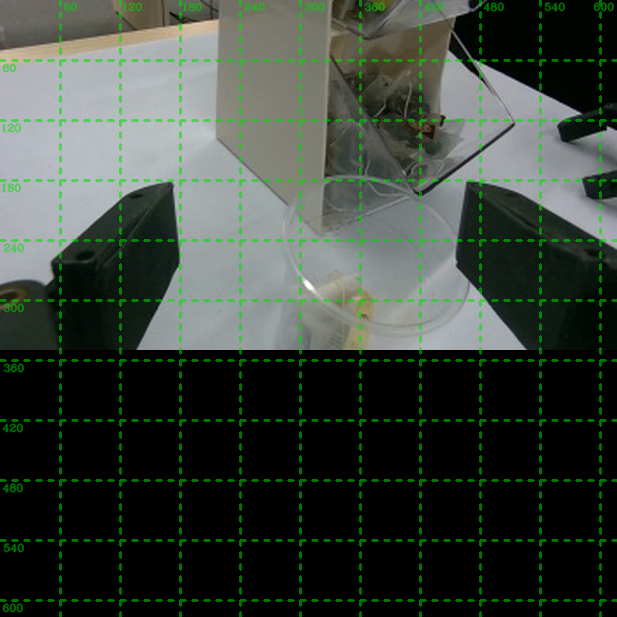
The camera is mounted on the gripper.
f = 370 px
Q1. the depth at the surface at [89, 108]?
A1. About 309 millimetres

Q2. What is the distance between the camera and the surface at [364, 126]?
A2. About 201 millimetres

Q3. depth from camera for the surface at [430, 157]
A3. About 227 millimetres

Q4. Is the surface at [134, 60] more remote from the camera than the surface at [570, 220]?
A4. Yes

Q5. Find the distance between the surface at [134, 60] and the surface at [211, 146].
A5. About 160 millimetres

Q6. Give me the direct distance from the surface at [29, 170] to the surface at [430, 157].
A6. About 268 millimetres

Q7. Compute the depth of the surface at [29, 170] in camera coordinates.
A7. About 248 millimetres

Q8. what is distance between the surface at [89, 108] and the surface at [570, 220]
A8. About 418 millimetres

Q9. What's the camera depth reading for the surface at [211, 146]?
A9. About 303 millimetres

